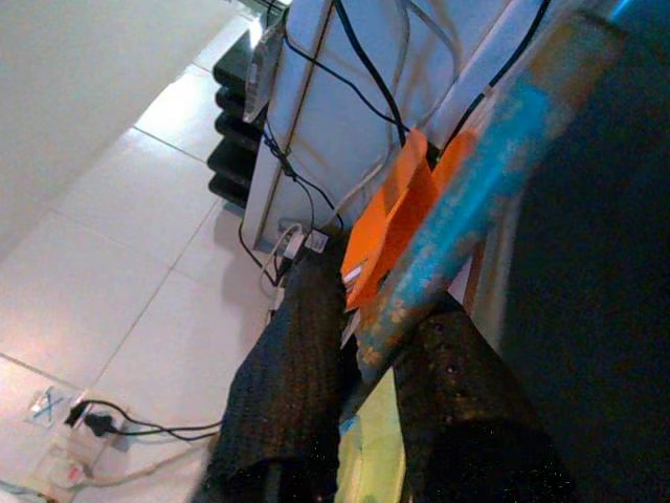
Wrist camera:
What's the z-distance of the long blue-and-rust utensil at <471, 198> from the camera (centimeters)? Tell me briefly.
6.3cm or so.
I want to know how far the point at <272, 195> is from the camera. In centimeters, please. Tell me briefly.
Around 76.1cm.
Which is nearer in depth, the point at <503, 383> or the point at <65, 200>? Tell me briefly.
The point at <503, 383> is nearer the lens.
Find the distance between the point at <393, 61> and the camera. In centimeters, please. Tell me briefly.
It's 44.3cm away.
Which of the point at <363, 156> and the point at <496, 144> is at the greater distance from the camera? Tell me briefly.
The point at <363, 156> is the more distant one.
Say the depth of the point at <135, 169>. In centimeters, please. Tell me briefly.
93.8cm.
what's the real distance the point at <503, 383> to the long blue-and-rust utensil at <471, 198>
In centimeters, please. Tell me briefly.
2.8cm
